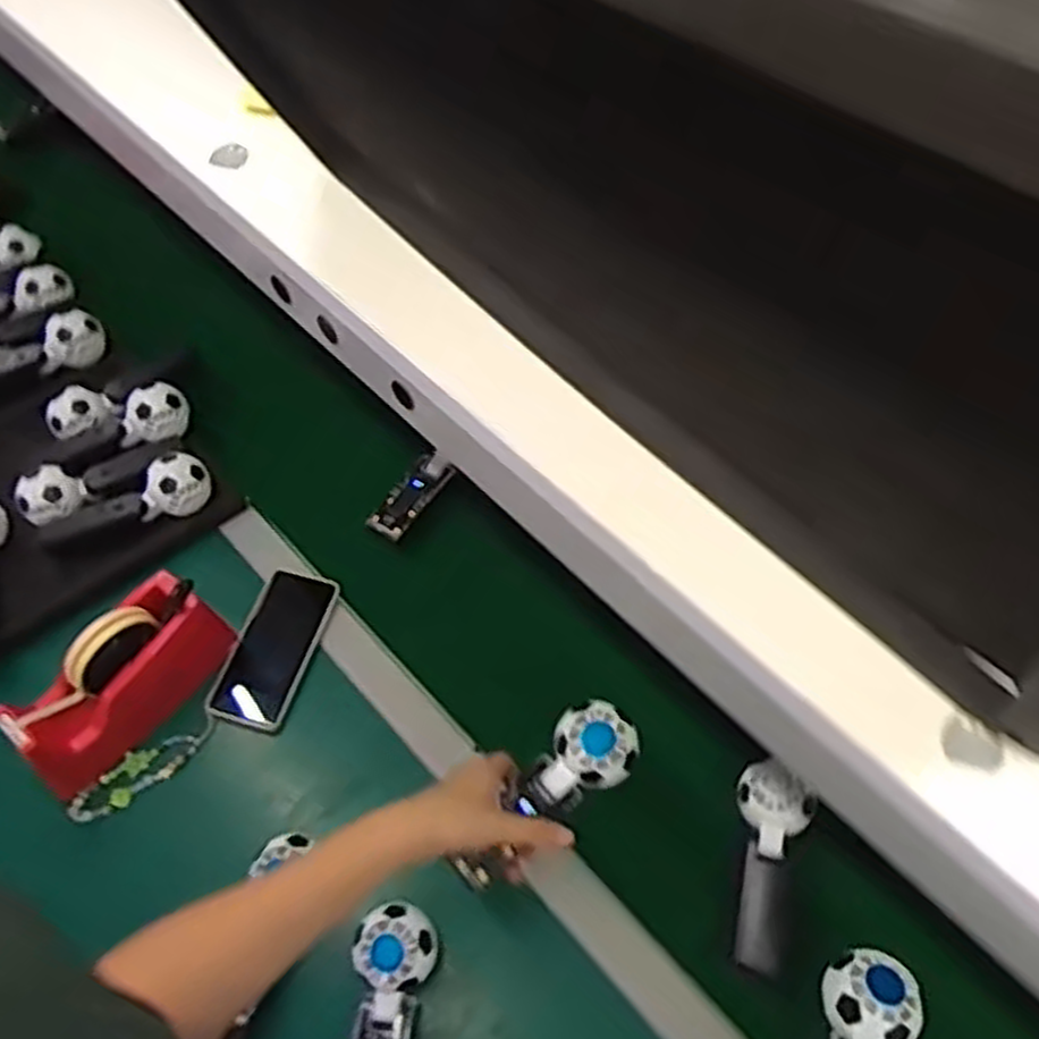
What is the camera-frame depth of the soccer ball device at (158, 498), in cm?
94.1
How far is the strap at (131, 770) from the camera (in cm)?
81.6
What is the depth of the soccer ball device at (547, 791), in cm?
68.5
